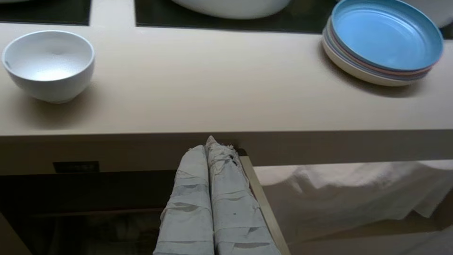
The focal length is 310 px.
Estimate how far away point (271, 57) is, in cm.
56.4
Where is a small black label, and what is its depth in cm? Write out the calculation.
Pixel: (75, 166)
Edges: (54, 167), (99, 167)
Size in pixels = 99 - 54 = 45 px
Actual size: about 6.8 cm
Distance from the camera = focal length * actual size / size in pixels = 310 * 6.8 / 45 = 46.8 cm
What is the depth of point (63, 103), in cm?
43.8
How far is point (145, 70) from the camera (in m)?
0.50
